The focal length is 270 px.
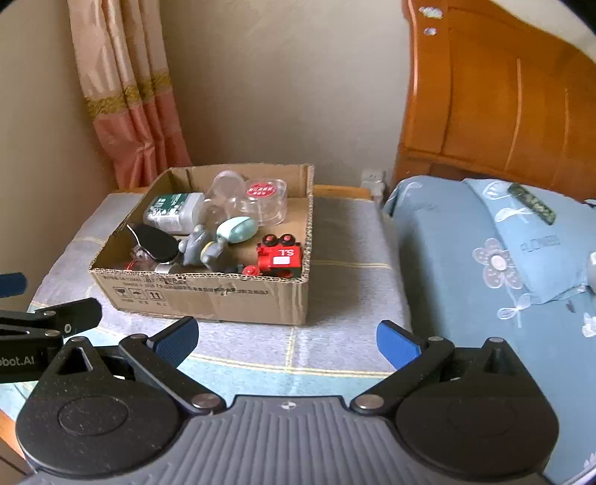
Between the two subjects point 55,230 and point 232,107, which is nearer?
point 55,230

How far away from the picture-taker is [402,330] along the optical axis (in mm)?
114

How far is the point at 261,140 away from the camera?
931 millimetres

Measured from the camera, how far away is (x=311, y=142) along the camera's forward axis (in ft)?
3.023

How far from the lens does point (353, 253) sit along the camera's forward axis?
384mm

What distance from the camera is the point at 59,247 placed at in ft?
1.808

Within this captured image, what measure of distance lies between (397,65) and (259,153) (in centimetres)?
58.0

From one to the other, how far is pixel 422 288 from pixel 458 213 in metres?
0.260

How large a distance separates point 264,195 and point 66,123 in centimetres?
61.6

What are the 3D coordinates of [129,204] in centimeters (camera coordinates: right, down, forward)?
(-31.3, -10.1, 47.9)

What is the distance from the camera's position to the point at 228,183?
429 millimetres

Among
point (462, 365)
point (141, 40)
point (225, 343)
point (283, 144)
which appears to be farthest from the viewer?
point (283, 144)

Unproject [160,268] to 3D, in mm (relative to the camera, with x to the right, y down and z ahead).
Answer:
(-147, 14, 296)

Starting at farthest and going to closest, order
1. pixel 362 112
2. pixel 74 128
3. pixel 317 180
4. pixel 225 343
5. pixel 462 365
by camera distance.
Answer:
pixel 317 180, pixel 362 112, pixel 74 128, pixel 225 343, pixel 462 365

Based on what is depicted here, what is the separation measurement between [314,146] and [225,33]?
51.2cm

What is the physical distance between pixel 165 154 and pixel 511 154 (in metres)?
1.073

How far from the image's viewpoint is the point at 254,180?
0.439 meters

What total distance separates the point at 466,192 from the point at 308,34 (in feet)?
2.197

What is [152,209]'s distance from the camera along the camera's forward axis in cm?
37.2

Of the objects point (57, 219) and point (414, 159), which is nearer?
point (57, 219)

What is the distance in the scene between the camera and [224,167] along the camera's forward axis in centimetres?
43.3

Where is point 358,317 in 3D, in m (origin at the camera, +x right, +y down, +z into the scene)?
(0.081, 0.072, 0.310)

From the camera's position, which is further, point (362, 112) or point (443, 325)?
point (362, 112)
